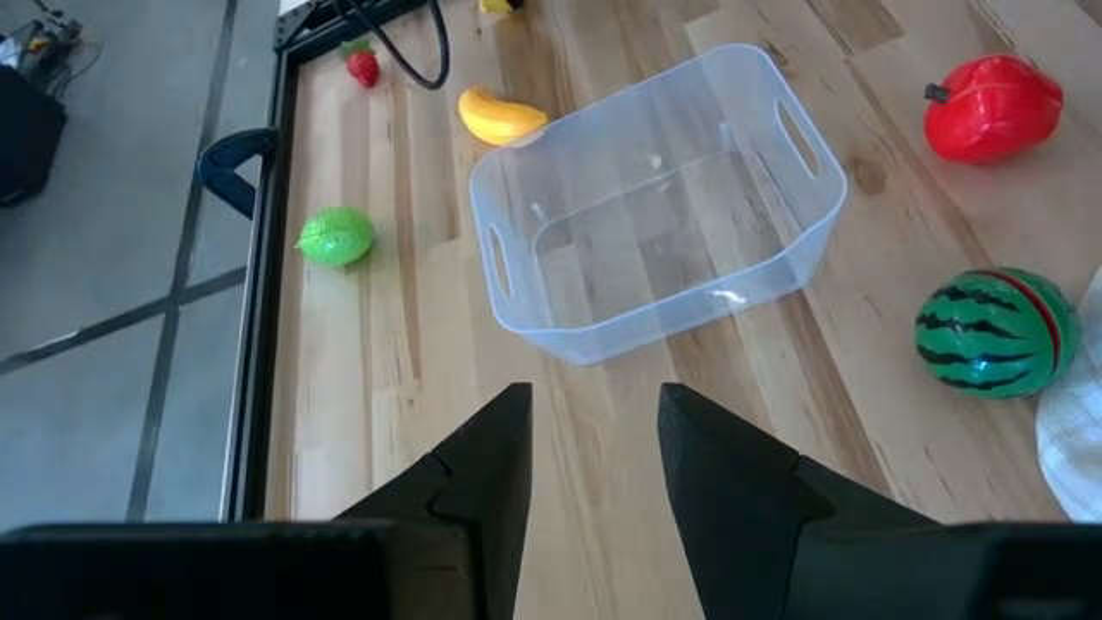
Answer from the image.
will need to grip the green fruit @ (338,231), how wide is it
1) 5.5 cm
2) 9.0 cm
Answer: 1) 5.5 cm
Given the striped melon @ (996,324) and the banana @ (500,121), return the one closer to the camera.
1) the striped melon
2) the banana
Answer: 1) the striped melon
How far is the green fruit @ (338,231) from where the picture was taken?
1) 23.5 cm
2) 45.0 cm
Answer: 2) 45.0 cm
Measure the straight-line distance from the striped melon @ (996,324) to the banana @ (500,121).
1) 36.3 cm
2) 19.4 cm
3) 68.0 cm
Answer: 1) 36.3 cm
